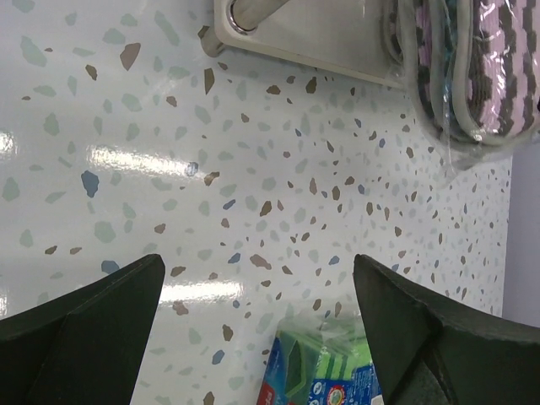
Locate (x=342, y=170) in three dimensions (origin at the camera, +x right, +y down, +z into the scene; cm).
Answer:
(9.0, -4.6, 43.7)

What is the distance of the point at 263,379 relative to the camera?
36.5 cm

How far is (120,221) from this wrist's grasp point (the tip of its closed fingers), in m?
0.186

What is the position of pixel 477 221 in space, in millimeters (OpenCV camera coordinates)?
(410, 33, 662)

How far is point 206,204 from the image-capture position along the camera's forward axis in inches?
12.94

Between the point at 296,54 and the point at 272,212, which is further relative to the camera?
the point at 272,212

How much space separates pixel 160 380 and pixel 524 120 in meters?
0.357

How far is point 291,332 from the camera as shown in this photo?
372mm

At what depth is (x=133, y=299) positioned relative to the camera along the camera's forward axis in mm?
116

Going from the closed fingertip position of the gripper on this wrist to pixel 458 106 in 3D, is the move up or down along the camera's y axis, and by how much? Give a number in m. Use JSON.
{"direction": "up", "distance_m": 0.084}

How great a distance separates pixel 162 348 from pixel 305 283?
6.99 inches

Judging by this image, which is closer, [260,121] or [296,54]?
[296,54]

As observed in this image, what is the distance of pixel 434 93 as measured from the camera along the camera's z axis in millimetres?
211

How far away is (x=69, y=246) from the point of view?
26.3 centimetres

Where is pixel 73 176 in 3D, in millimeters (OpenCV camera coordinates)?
(-163, -23, 263)

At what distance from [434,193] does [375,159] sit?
170 mm

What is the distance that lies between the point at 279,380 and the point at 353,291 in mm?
166

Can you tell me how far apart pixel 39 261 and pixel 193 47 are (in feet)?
0.758

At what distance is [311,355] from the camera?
12.89 inches

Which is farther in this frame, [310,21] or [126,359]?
[310,21]

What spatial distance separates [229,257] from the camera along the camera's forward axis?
0.345 meters

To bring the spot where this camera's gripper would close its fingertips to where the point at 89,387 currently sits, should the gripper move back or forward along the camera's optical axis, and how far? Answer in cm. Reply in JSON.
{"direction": "back", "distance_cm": 6.0}

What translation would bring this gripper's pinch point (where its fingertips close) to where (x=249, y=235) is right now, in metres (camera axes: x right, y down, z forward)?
(-0.020, 0.009, 0.210)

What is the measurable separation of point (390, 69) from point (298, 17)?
13.8cm

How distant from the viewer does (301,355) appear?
332 millimetres

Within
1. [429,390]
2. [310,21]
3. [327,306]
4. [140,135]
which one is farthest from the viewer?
[327,306]

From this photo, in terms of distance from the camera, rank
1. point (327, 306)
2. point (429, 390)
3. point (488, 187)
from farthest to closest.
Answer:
1. point (488, 187)
2. point (327, 306)
3. point (429, 390)
